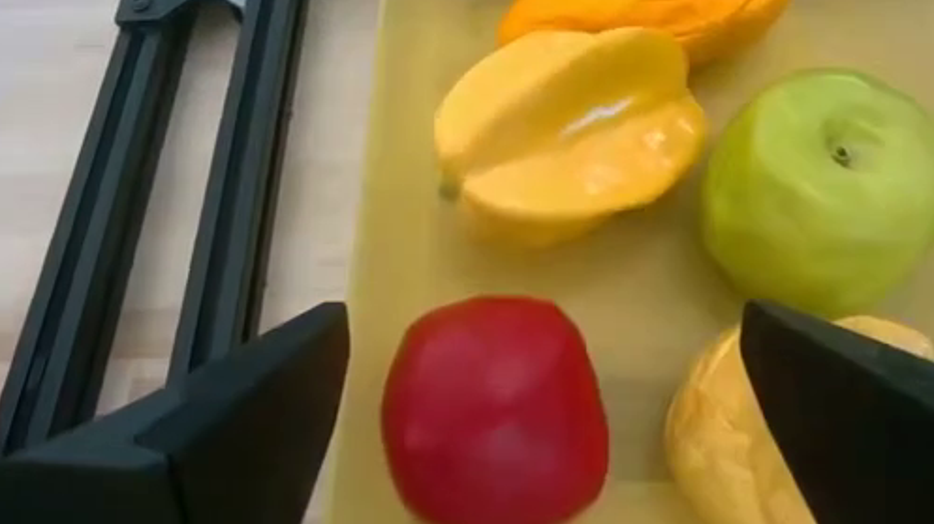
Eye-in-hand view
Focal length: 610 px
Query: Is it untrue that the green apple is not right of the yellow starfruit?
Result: Yes.
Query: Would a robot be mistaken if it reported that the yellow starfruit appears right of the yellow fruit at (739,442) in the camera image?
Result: Yes.
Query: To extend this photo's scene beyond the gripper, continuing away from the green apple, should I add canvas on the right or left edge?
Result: Left.
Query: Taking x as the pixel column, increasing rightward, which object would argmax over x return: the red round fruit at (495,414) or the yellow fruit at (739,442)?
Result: The yellow fruit.
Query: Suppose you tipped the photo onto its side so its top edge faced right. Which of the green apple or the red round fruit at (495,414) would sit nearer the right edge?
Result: The green apple.
